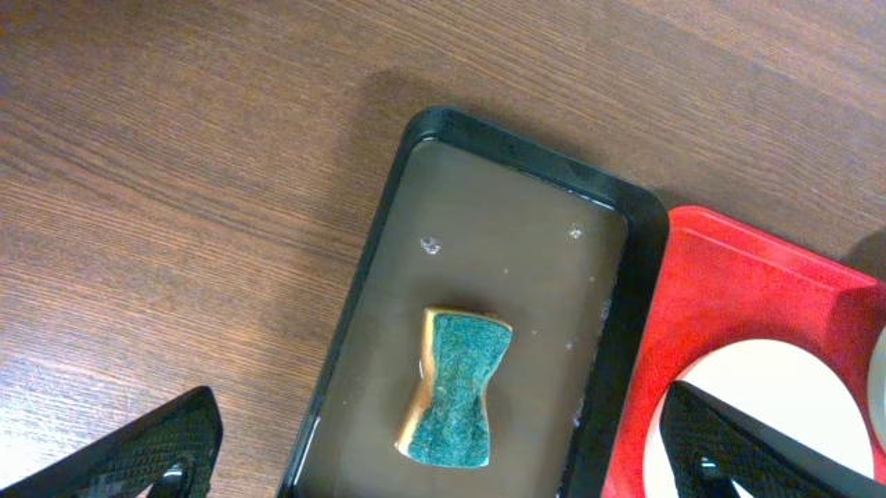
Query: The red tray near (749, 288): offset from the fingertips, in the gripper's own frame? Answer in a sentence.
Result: Go 24.0cm right, 11.0cm down and 23.3cm forward.
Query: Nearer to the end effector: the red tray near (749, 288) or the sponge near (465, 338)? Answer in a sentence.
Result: That's the sponge.
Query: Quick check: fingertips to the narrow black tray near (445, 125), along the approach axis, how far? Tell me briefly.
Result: About 23.4cm.
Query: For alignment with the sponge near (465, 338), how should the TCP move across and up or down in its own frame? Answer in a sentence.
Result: You'd move 1.3cm right and 10.5cm down.
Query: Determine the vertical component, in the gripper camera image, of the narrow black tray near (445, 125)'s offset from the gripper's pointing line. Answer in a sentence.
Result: Move 1.5cm up.
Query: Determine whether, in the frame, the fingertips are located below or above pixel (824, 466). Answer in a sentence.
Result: In the frame, the fingertips are above pixel (824, 466).
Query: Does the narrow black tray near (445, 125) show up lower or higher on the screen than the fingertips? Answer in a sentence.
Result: In the photo, the narrow black tray near (445, 125) appears higher than the fingertips.
